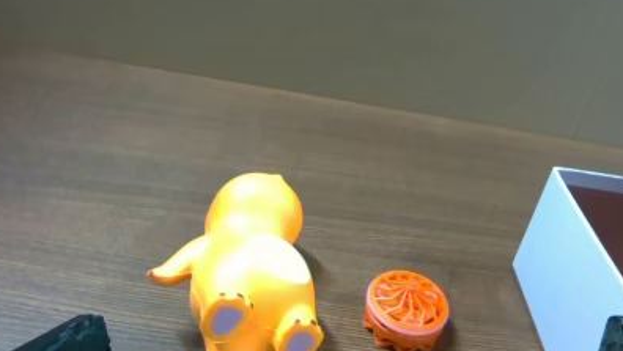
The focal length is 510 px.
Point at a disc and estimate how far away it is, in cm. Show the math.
Position in the image: (406, 312)
Edges: (365, 312), (449, 312)
Span in pixels = 449 − 365 = 84 px
Physical span ≈ 5.2 cm
Depth = focal length × physical span ÷ span in pixels = 510 × 5.2 ÷ 84 = 31.6 cm
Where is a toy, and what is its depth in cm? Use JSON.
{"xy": [252, 287], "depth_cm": 24.3}
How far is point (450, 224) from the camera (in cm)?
43.6
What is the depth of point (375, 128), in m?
0.57
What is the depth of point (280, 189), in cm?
32.6
